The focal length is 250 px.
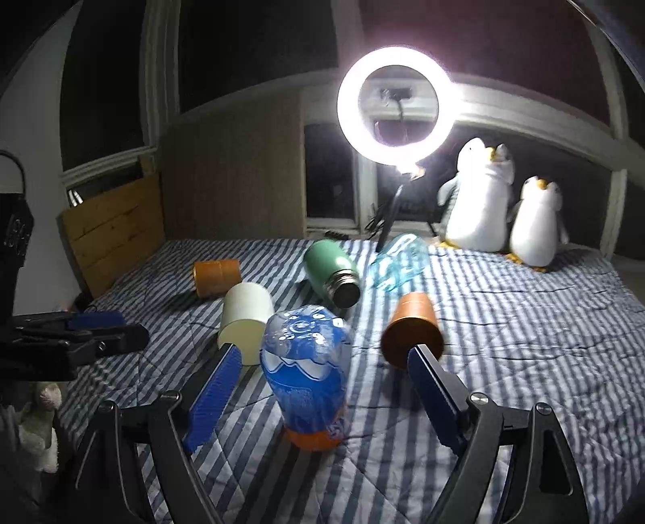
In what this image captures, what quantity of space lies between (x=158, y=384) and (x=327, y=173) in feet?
2.140

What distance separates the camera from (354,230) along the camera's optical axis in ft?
2.294

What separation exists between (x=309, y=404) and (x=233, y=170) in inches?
25.76

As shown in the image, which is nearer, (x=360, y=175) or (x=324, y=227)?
(x=360, y=175)

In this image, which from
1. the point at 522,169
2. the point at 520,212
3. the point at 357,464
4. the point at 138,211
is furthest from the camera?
the point at 138,211

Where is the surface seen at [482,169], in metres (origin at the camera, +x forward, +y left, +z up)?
(0.437, -0.358, 0.246)

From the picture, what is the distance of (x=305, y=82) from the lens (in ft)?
1.637

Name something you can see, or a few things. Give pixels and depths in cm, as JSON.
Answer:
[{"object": "blue bottle-cup", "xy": [306, 379], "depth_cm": 14.8}, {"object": "bed", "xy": [503, 362], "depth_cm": 24.3}]

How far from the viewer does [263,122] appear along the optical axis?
549 mm

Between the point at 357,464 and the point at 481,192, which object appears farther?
the point at 481,192

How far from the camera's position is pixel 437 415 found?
7.7 cm

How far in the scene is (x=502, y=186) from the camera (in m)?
0.433

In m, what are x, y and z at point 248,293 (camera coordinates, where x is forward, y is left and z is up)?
(0.314, 0.097, -0.019)

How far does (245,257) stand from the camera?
57.6cm

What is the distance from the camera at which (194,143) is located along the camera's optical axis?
0.628 m

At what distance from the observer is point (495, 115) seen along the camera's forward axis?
0.399 m

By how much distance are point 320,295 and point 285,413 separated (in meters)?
0.219

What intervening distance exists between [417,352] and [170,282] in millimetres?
568
